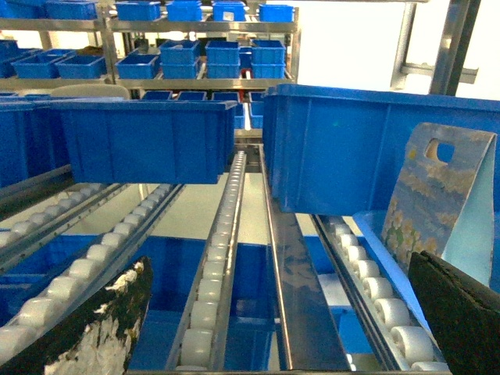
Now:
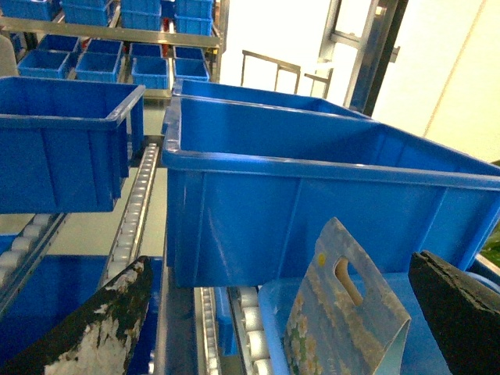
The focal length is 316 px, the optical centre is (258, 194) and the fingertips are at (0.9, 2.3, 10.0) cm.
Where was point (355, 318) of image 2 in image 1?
[447, 172]
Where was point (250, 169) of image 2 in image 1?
[346, 95]
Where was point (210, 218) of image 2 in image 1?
[312, 144]
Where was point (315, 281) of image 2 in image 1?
[407, 177]
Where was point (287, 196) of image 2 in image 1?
[376, 123]
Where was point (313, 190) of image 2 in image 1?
[399, 118]
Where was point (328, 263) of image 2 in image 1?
[419, 152]
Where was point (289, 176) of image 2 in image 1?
[378, 102]
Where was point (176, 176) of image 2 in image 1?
[287, 103]
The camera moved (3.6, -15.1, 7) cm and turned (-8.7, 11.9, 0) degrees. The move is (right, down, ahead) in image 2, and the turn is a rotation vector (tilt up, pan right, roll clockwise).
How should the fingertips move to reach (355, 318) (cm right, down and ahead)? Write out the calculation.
Same point in image 1: (447, 172)
Lens distortion: small
Without the rotation = (447, 172) rotated by (8.7, -11.9, 0) degrees = (370, 127)
Shift in y = 127 - 318 = -191 px
Pixels from centre = 127 - 194 = -67 px
Depth = (focal length * move down - pixels from centre * move ahead) / shift = (316 * (-15.1) - (-67) * 7) / (-191) = (-4771.6 - (-469)) / (-191) = -4302.6 / (-191) = 22.5 cm
Right of the camera = (x - centre x) * depth / focal length = (355 - 258) * 22.5 / 316 = 6.9 cm
Down from the camera = (y - centre y) * depth / focal length = (318 - 194) * 22.5 / 316 = 8.8 cm
From the fingertips = (right, down, depth) - fingertips = (6.9, 8.8, 22.5) - (0.9, 2.3, 10.0) = (6.0, 6.5, 12.5) cm
Between the fingers? no
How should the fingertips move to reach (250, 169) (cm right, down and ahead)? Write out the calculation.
Same point in image 1: (346, 95)
Lens distortion: small
Without the rotation = (346, 95) rotated by (8.7, -11.9, 0) degrees = (281, 44)
Shift in y = 44 - 169 = -125 px
Pixels from centre = 44 - 194 = -150 px
Depth = (focal length * move down - pixels from centre * move ahead) / shift = (316 * (-15.1) - (-150) * 7) / (-125) = (-4771.6 - (-1050)) / (-125) = -3721.6 / (-125) = 29.8 cm
Right of the camera = (x - centre x) * depth / focal length = (250 - 258) * 29.8 / 316 = -0.8 cm
Down from the camera = (y - centre y) * depth / focal length = (169 - 194) * 29.8 / 316 = -2.4 cm
From the fingertips = (right, down, depth) - fingertips = (-0.8, -2.4, 29.8) - (0.9, 2.3, 10.0) = (-1.7, -4.7, 19.8) cm
Between the fingers? no
